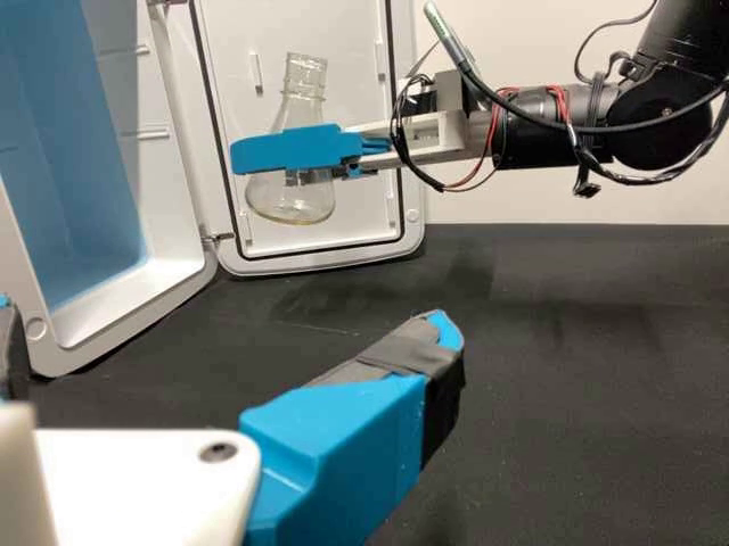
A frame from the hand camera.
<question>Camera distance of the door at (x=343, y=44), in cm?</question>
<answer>The camera is 57.7 cm from the door at (x=343, y=44).</answer>
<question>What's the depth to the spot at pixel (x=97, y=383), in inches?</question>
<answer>Maybe 17.6 in.</answer>
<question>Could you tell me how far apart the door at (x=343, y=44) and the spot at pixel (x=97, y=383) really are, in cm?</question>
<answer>My estimate is 43.1 cm.</answer>
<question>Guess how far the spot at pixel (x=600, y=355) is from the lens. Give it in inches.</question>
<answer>About 16.4 in from the camera.</answer>
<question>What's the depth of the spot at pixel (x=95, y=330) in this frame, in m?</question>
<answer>Depth: 0.485 m.</answer>
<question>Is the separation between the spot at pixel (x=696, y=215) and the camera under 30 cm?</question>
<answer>no</answer>
